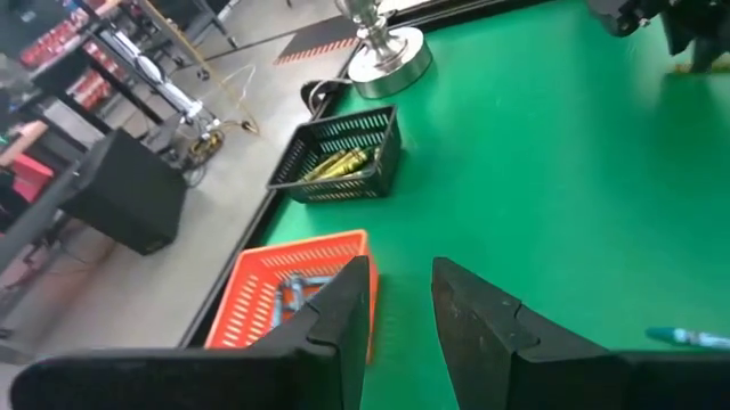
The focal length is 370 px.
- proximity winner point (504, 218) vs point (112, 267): point (504, 218)
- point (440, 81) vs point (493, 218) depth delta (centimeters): 16.8
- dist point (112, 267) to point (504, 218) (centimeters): 283.4
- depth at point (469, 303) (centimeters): 7.5
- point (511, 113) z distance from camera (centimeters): 40.9
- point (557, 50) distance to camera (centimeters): 43.5
